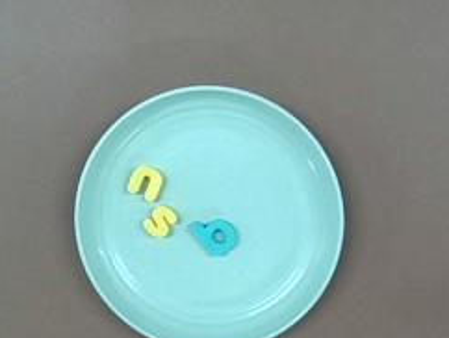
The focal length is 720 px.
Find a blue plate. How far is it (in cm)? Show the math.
Pixel: (238, 162)
Edge pixels: (115, 124), (303, 313)
Apparent size = √((303 - 115)² + (313 - 124)²) = 267 px
True size ≈ 19.8 cm
Distance from the camera = focal length × true size / apparent size = 720 × 19.8 / 267 = 53.4 cm
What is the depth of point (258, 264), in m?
0.55
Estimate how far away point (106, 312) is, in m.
0.57
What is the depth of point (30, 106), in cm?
53.9
